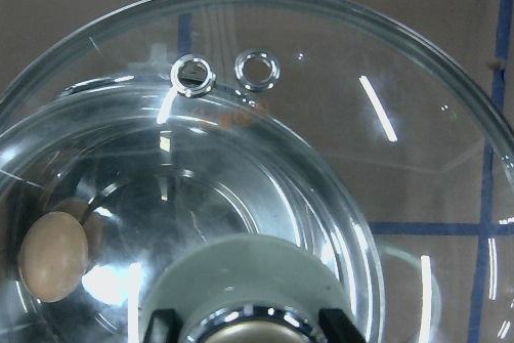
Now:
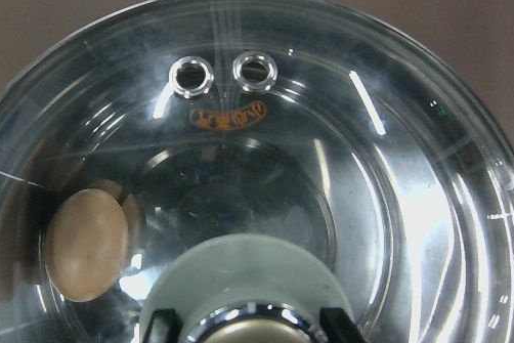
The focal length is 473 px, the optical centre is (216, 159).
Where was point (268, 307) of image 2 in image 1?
moved
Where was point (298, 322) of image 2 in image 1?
moved
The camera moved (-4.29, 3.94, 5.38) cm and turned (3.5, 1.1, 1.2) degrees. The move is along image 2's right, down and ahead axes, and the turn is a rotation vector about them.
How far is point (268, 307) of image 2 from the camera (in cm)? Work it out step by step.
Match in image 1: it moved, so can't triangulate
Depth ≈ 13.2 cm
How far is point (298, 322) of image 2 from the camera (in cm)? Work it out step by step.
Match in image 1: it moved, so can't triangulate
Depth ≈ 13.0 cm
